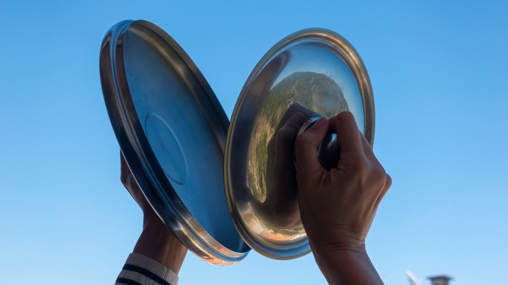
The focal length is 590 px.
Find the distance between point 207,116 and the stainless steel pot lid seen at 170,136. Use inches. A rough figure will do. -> 5 in
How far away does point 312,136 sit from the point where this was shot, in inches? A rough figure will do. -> 19 in
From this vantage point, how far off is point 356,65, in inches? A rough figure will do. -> 26 in
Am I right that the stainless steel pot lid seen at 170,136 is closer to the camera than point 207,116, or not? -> Yep
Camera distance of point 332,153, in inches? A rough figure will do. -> 20 in
